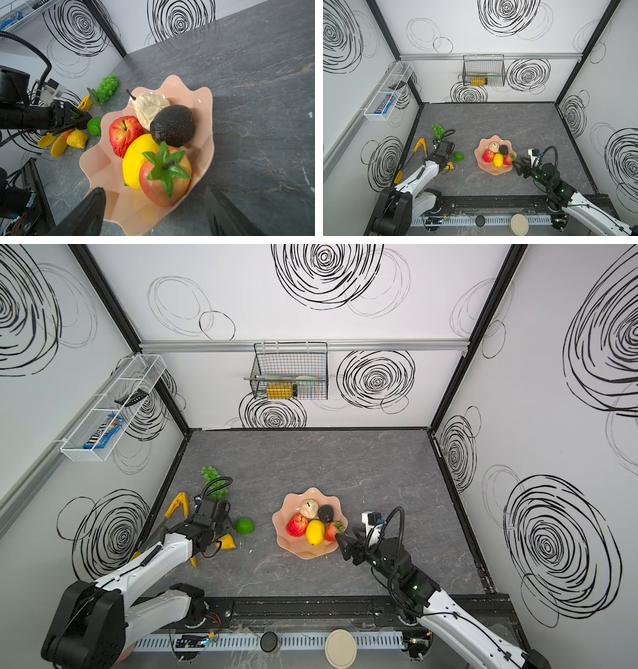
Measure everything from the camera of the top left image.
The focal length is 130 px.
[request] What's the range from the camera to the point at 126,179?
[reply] 19.4cm
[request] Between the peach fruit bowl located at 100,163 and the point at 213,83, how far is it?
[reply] 28.2cm
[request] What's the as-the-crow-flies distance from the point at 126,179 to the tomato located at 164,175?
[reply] 9.2cm
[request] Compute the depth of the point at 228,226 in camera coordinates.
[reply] 6.6cm
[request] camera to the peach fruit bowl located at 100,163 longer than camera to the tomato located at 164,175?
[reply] yes
